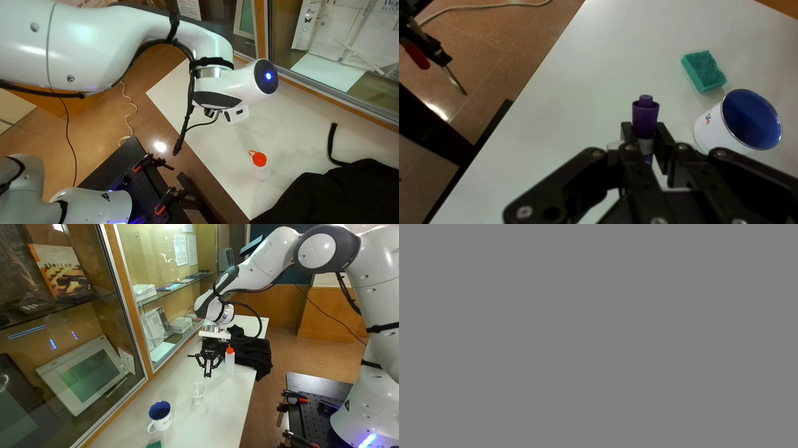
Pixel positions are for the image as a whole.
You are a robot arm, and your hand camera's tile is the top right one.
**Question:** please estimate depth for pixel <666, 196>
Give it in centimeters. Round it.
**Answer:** 9

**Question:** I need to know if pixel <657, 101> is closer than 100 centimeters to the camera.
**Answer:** yes

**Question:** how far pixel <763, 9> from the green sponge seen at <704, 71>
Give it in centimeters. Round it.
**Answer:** 35

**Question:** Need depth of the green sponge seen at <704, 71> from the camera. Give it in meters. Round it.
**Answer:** 0.47

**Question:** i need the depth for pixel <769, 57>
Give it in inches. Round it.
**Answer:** 22

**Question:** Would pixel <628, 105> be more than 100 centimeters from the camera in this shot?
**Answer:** no

